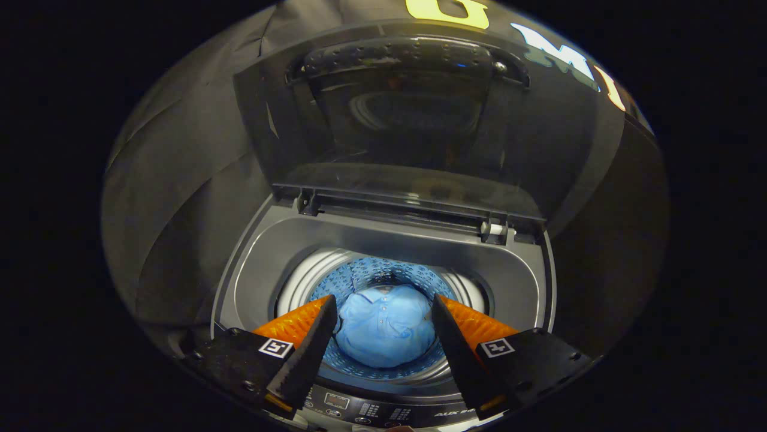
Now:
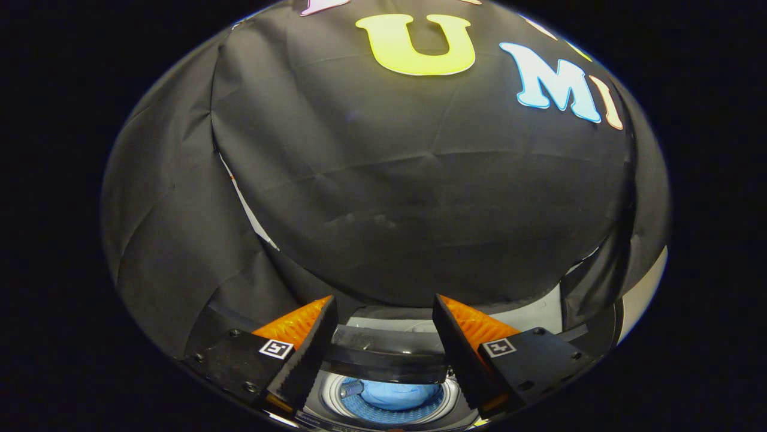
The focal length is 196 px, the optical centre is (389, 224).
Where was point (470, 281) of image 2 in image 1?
hidden
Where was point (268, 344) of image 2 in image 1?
on the gripper
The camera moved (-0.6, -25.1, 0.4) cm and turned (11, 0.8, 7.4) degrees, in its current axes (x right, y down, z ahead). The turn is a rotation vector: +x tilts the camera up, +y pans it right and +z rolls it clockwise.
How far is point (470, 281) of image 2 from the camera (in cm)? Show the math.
In image 1: hidden, so can't triangulate
Estimated depth ≈ 76.1 cm
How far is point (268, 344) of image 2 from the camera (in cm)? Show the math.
In image 1: it moves with the camera, so can't triangulate
Estimated depth ≈ 6.3 cm
